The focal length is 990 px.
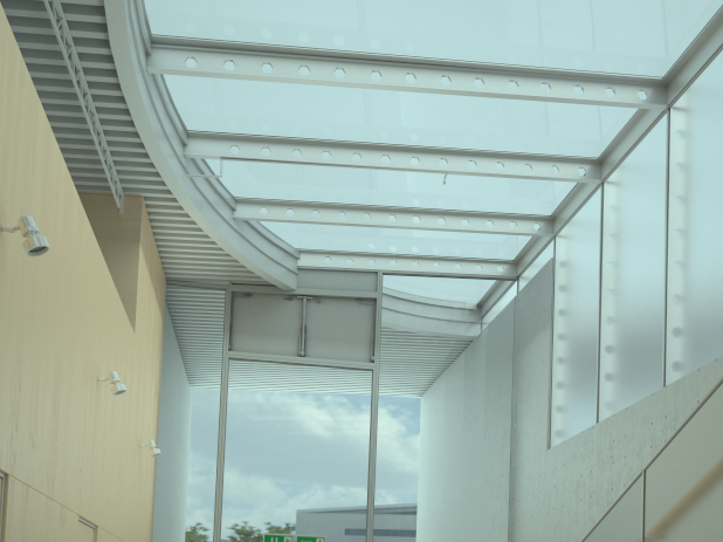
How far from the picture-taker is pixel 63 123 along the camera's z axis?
9.33 metres

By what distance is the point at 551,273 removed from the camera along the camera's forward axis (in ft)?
41.2

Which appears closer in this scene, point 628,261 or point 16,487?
point 16,487

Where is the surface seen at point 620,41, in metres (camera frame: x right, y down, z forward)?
(2.17, -1.84, 8.90)

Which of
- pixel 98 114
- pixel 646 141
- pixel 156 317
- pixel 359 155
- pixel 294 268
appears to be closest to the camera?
pixel 98 114

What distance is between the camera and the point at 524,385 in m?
13.2

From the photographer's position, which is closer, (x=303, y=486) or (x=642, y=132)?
(x=642, y=132)

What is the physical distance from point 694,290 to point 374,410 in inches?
236

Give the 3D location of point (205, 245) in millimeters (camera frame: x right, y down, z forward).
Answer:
(-1803, -245, 12336)

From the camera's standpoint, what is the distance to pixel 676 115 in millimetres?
9261

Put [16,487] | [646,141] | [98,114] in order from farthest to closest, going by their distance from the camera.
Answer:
[646,141] → [98,114] → [16,487]

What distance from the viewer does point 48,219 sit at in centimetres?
623

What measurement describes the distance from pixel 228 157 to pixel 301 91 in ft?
4.06

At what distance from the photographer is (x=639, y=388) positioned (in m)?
9.20

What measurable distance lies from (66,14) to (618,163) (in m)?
5.49

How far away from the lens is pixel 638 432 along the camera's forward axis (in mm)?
8977

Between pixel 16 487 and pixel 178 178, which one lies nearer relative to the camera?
pixel 16 487

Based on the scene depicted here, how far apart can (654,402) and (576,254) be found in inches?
130

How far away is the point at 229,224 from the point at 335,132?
7.04 ft

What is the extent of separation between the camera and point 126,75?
8.38 meters

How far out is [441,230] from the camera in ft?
41.2

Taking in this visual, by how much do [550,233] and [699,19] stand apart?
14.4ft

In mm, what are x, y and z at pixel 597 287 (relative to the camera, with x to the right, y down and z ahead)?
(2517, 156, 10819)
